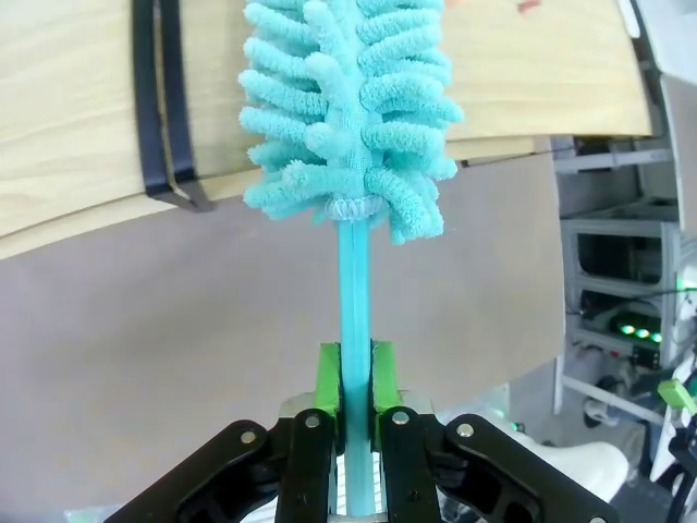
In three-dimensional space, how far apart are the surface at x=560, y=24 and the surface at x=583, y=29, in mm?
Approx. 33mm.

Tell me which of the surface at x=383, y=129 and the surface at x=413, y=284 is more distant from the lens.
The surface at x=413, y=284.

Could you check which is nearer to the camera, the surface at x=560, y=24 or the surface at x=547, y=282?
The surface at x=560, y=24.

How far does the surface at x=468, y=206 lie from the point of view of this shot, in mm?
Approx. 619mm.

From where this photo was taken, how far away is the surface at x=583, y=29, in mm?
Approx. 243mm.

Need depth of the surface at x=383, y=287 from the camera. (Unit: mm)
Approx. 587mm.

